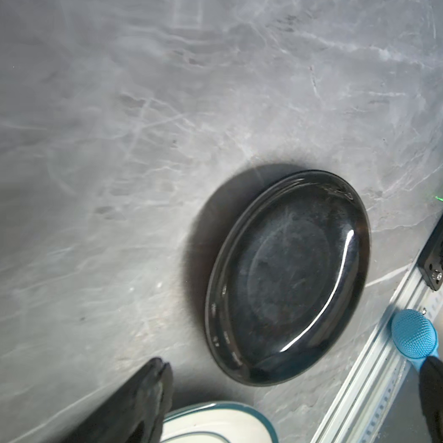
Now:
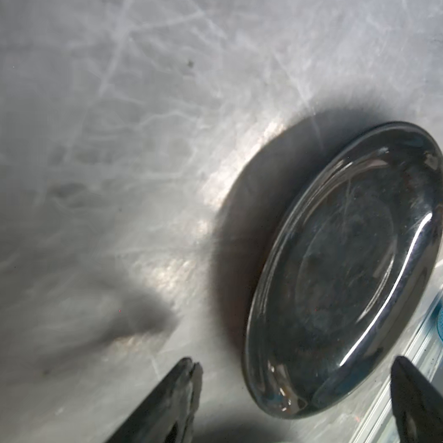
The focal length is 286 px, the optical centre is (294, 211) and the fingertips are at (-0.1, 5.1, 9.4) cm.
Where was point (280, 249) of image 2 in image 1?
[231, 251]
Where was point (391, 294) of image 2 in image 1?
[330, 299]
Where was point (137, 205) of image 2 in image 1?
[141, 219]
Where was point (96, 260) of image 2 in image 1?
[115, 250]
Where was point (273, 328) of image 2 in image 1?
[230, 312]
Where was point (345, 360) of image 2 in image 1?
[290, 345]
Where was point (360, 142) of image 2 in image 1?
[283, 182]
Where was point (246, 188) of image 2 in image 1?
[209, 211]
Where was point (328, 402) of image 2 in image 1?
[281, 377]
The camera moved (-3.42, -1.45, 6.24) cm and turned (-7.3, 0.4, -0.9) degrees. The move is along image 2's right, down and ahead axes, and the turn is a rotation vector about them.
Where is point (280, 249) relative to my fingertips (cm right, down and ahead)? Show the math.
Same point in image 1: (231, 251)
Lens distortion: small
With the camera's turn undone = (231, 251) rotated by (7.3, -0.4, 0.9) degrees = (229, 213)
Shift in x = 229 - 280 = -51 px
Pixels from centre = 229 - 294 = -65 px
Depth = (focal length * move right - pixels from centre * move ahead) / shift = (286 * (-3.42) - (-65) * 6.24) / (-51) = (-978.12 - (-405.6)) / (-51) = -572.52 / (-51) = 11.2 cm
Right of the camera = (x - centre x) * depth / focal length = (280 - 294) * 11.2 / 286 = -0.5 cm
Down from the camera = (y - centre y) * depth / focal length = (249 - 211) * 11.2 / 286 = 1.5 cm
Offset = (right, down, depth) - fingertips = (-0.5, 1.5, 11.2) - (-0.1, 5.1, 9.4) = (-0.4, -3.6, 1.8) cm
If I closed now, would that point be between the fingertips? no
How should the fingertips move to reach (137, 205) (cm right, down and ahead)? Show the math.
Same point in image 1: (141, 219)
Lens distortion: small
With the camera's turn undone = (141, 219) rotated by (7.3, -0.4, 0.9) degrees = (138, 180)
Shift in y = 180 - 205 = -25 px
Pixels from centre = 180 - 211 = -31 px
Depth = (focal length * move down - pixels from centre * move ahead) / shift = (286 * (-1.45) - (-31) * 6.24) / (-25) = (-414.7 - (-193.44)) / (-25) = -221.26 / (-25) = 8.9 cm
Right of the camera = (x - centre x) * depth / focal length = (137 - 294) * 8.9 / 286 = -4.9 cm
Down from the camera = (y - centre y) * depth / focal length = (205 - 211) * 8.9 / 286 = -0.2 cm
Offset = (right, down, depth) - fingertips = (-4.9, -0.2, 8.9) - (-0.1, 5.1, 9.4) = (-4.8, -5.3, -0.5) cm
If I closed now, would that point be between the fingertips? no
